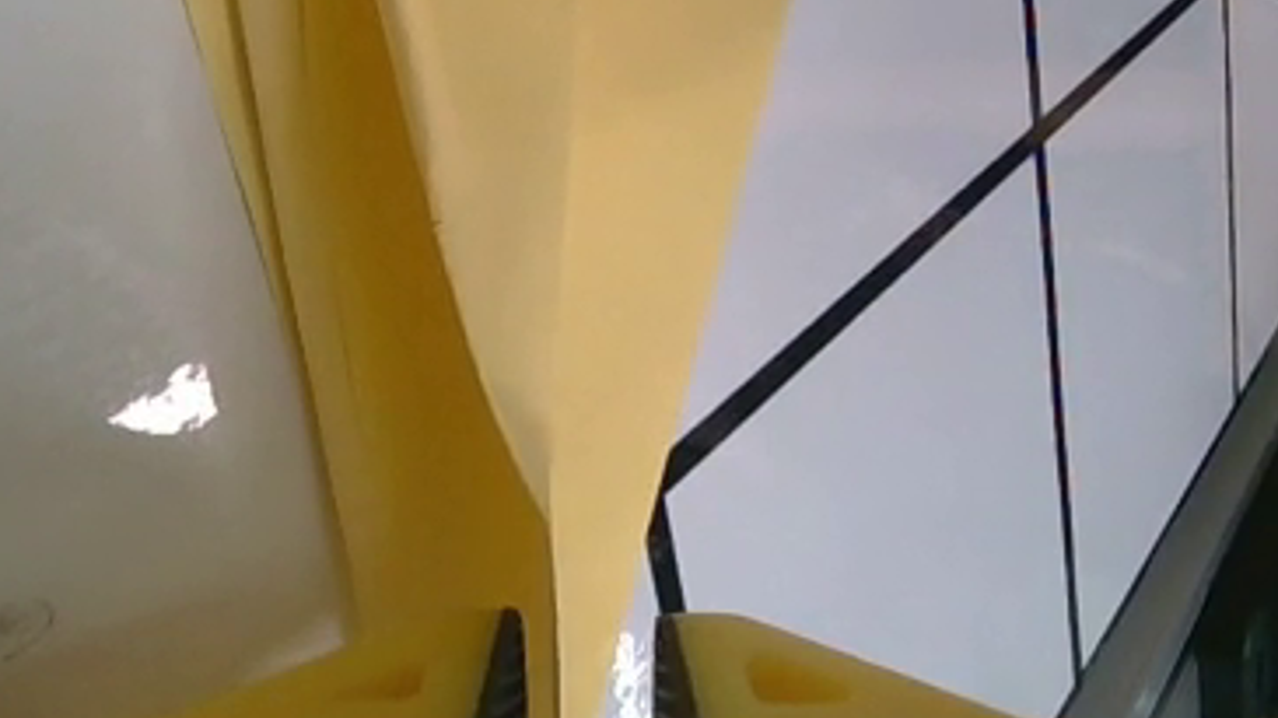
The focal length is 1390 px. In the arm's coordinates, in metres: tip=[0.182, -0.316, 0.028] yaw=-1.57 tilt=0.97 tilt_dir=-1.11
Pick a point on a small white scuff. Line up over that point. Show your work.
Small white scuff: at (183, 404)
Going straight down, the gripper lands at: (390, 605)
Error right in the picture ≈ -0.017 m
Error up in the picture ≈ 0.018 m
Picture right, in the arm's axes = (cos(yaw), sin(yaw)) = (cos(-1.57), sin(-1.57)) = (0.001, -1.000)
Picture up, in the arm's axes = (-sin(yaw), cos(yaw)) = (1.000, 0.001)
Move = error right · picture right + error up · picture up = -0.017 · (0.001, -1.000) + 0.018 · (1.000, 0.001) = (0.018, 0.017) m
Goal = tip + move = (0.182, -0.316) + (0.018, 0.017) = (0.200, -0.299) m
Length of the move = √(0.018² + 0.017²) = 0.025 m
Lined up before the move (within 0.02 m)? 0.025 ≥ 0.02, so no
